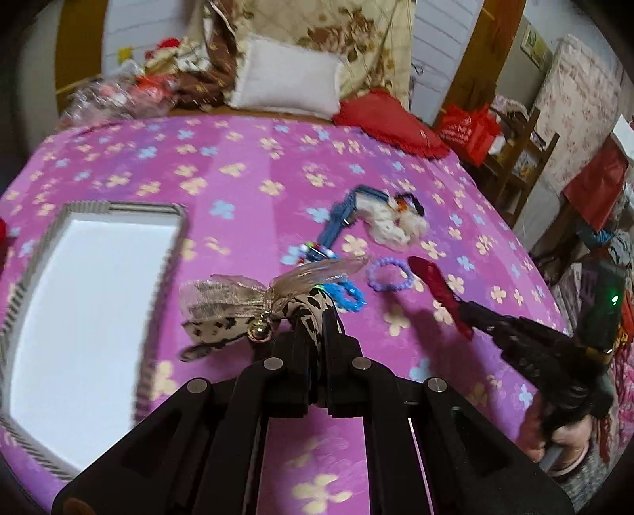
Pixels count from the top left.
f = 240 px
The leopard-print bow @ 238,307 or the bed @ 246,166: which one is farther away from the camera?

The bed.

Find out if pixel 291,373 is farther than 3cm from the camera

Yes.

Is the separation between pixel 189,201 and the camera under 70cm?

Yes.

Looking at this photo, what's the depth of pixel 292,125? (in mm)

About 586mm.

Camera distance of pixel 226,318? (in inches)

About 4.8in.

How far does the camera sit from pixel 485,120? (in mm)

About 874mm.

